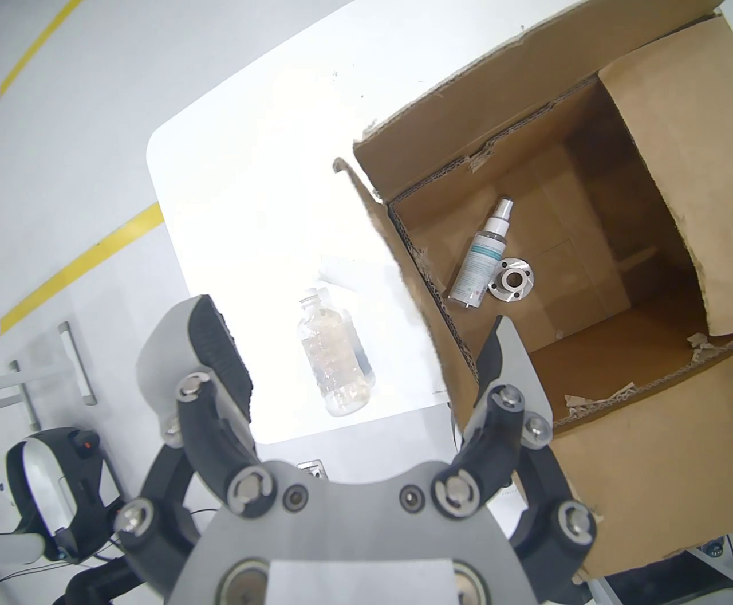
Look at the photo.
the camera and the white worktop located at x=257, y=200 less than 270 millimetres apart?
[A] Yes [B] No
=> [B] No
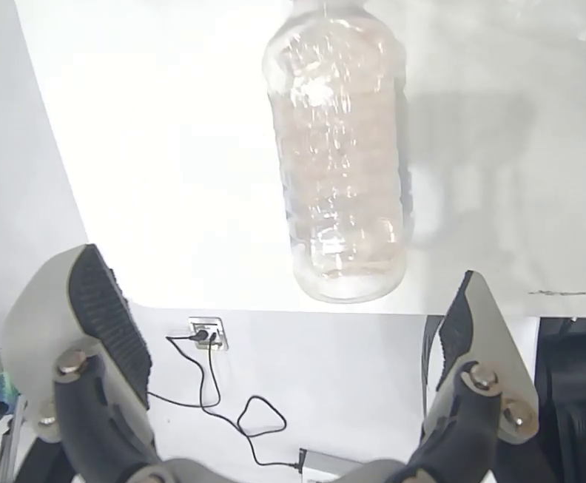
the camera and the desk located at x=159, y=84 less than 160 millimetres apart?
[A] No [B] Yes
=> [A] No
